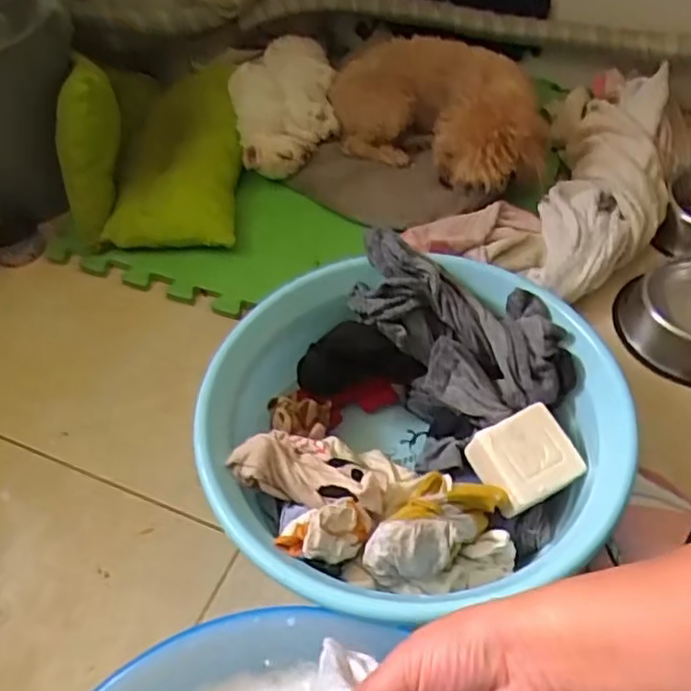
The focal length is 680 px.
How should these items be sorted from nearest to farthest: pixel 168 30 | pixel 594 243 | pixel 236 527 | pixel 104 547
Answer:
pixel 236 527, pixel 104 547, pixel 594 243, pixel 168 30

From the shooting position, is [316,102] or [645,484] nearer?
[645,484]

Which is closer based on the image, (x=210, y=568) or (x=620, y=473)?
(x=620, y=473)

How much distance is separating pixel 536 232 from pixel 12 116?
25.02 inches

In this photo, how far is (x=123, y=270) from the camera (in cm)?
85.5

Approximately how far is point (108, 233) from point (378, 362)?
1.337ft

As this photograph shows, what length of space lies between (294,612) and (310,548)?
46mm

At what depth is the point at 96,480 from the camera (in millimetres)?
680

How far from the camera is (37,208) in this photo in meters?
0.909

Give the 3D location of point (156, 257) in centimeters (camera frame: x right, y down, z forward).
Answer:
(-23.7, -11.0, 85.3)

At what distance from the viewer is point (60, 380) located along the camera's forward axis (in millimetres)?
766

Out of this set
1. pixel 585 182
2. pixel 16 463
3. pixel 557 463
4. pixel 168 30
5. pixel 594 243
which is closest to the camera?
pixel 557 463

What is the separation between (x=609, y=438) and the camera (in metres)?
0.559

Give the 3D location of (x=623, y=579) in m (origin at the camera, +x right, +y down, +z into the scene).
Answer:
(0.131, 0.111, 0.324)

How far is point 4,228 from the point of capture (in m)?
0.927

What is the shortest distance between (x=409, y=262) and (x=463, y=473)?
19.7cm

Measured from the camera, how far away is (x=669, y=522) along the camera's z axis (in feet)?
1.843

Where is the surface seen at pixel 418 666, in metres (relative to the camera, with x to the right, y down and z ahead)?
(0.036, 0.157, 0.335)

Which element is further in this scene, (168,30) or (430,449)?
(168,30)

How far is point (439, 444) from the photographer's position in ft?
2.071

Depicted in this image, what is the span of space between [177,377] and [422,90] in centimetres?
50.8

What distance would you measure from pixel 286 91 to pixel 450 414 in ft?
1.774

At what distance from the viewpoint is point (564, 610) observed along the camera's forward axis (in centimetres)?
32.5
